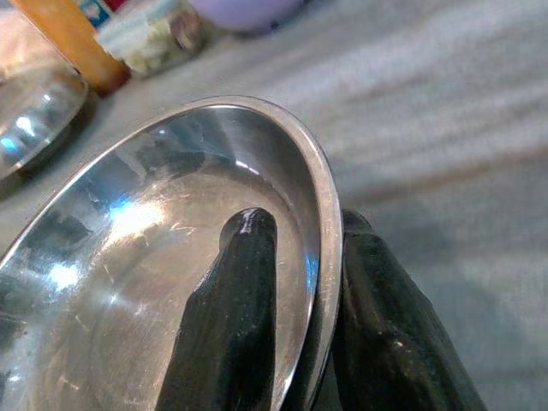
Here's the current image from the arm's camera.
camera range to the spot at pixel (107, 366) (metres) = 0.139
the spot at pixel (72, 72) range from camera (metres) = 0.358
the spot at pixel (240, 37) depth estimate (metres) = 0.290
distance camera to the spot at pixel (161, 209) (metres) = 0.172
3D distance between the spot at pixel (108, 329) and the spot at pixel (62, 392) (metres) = 0.027
